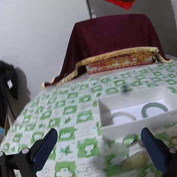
Compute the depth of the dark red fringed cloth at (112, 47) in camera coordinates.
51.0 centimetres.
How far away does the pale pendant at (134, 161) sit from the point where this was shot?
12.5 centimetres.
Depth estimate for the white open box at (141, 120), please.
15.4 centimetres.
does the spot at pixel (122, 50) sit further than 40 centimetres away from the lens
Yes.
How far is the dark red fringed cloth at (112, 47) away from the white open box at (141, 120)?
44.9 centimetres.
Estimate, in the real 3D scene, the distance from the pale pendant at (134, 161) to the spot at pixel (38, 158).
14.7 centimetres.
Which is the closer of the two, the spot at pixel (38, 158) or the spot at pixel (155, 28)?
The spot at pixel (38, 158).
What's the depth to the spot at pixel (59, 120)?
27.5 centimetres.
